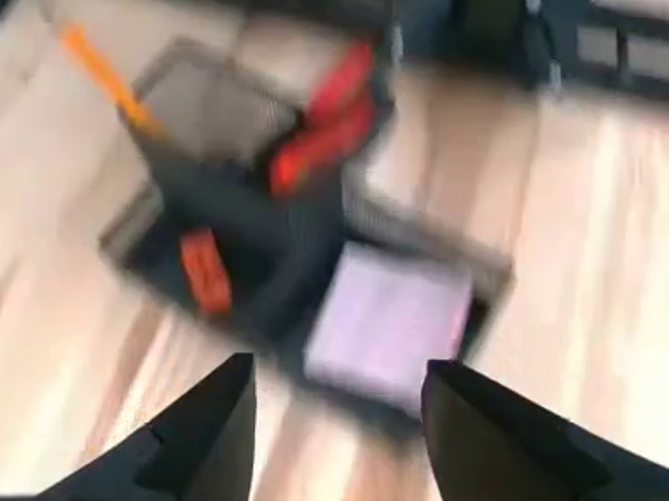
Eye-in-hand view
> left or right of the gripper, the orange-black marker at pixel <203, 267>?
left
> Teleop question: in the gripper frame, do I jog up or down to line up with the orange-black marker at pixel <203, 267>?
down
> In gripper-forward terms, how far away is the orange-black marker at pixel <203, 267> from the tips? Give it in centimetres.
22.1 centimetres
